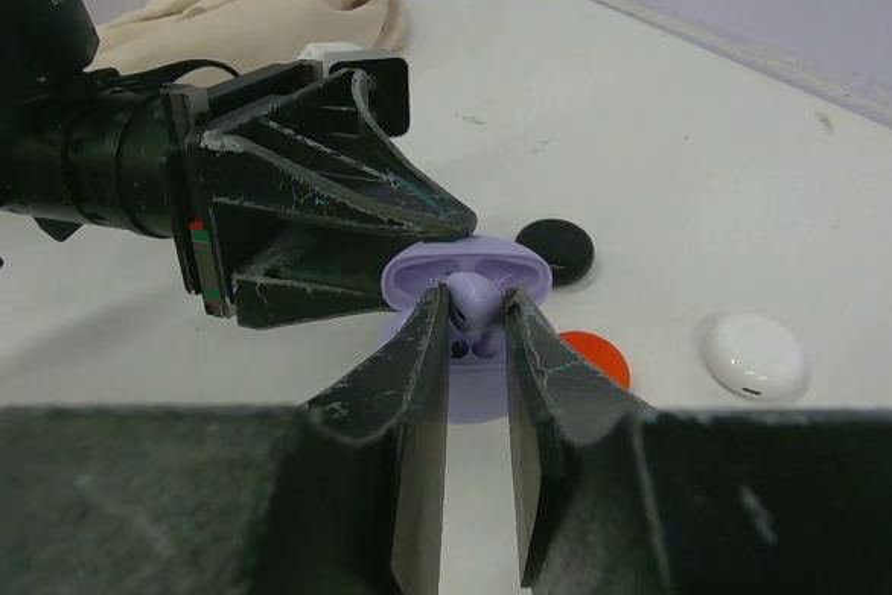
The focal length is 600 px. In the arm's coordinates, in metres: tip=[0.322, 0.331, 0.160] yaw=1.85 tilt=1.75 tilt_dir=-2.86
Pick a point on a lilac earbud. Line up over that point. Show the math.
Lilac earbud: pixel (475, 297)
Spot straight below the gripper: (479, 298)
Gap right in the image ≈ -0.001 m
Gap up in the image ≈ -0.001 m
Image right, in the arm's axes = (cos(yaw), sin(yaw)) = (cos(1.85), sin(1.85)) = (-0.276, 0.961)
Image up, in the arm's axes = (-sin(yaw), cos(yaw)) = (-0.961, -0.276)
Move = gap right × image right + gap up × image up = -0.001 × (-0.276, 0.961) + (-0.001) × (-0.961, -0.276) = (0.001, -0.001) m
New position = tip + move = (0.322, 0.331) + (0.001, -0.001) = (0.323, 0.330) m
Length of the move = √(0.001² + (-0.001)²) = 0.001 m
Already lined up (within 0.02 m)? 0.001 < 0.02, so yes
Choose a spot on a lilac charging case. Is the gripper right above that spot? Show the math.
Lilac charging case: pixel (478, 382)
Spot straight below the gripper: (479, 298)
Gap right in the image ≈ 0.000 m
Gap up in the image ≈ -0.007 m
Image right, in the arm's axes = (cos(yaw), sin(yaw)) = (cos(1.85), sin(1.85)) = (-0.276, 0.961)
Image up, in the arm's axes = (-sin(yaw), cos(yaw)) = (-0.961, -0.276)
Move = gap right × image right + gap up × image up = 0.000 × (-0.276, 0.961) + (-0.007) × (-0.961, -0.276) = (0.007, 0.002) m
New position = tip + move = (0.322, 0.331) + (0.007, 0.002) = (0.329, 0.333) m
Length of the move = √(0.007² + 0.002²) = 0.007 m
Lined up (within 0.02 m)? 0.007 < 0.02, so yes
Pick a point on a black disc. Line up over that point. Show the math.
Black disc: pixel (559, 241)
Spot straight below the gripper: (479, 298)
Gap right in the image ≈ 0.049 m
Gap up in the image ≈ 0.166 m
Image right, in the arm's axes = (cos(yaw), sin(yaw)) = (cos(1.85), sin(1.85)) = (-0.276, 0.961)
Image up, in the arm's axes = (-sin(yaw), cos(yaw)) = (-0.961, -0.276)
Move = gap right × image right + gap up × image up = 0.049 × (-0.276, 0.961) + 0.166 × (-0.961, -0.276) = (-0.173, 0.001) m
New position = tip + move = (0.322, 0.331) + (-0.173, 0.001) = (0.149, 0.332) m
Length of the move = √((-0.173)² + 0.001²) = 0.173 m
Already lined up (within 0.02 m)? 0.173 ≥ 0.02, so no
